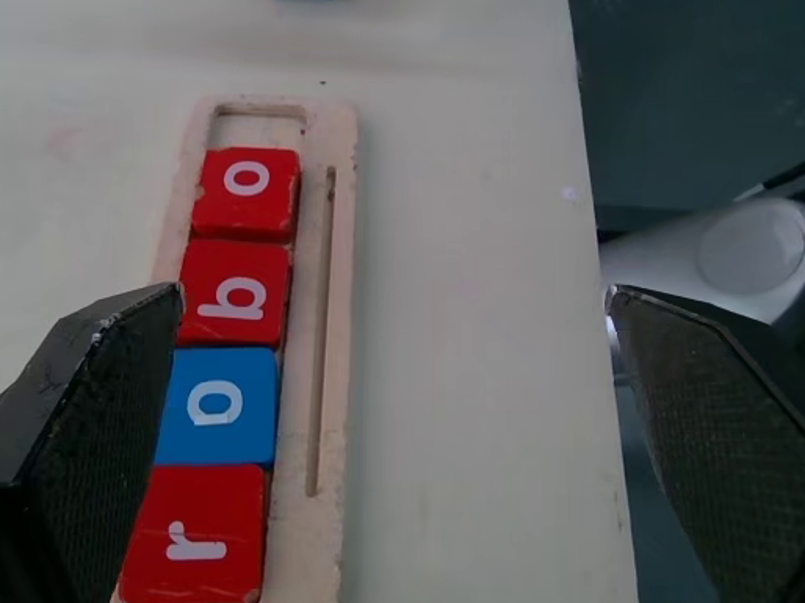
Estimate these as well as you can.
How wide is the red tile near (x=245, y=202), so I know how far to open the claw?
3.0 cm
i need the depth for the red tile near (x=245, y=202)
19.1 cm
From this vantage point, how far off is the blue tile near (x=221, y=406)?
15.9 cm
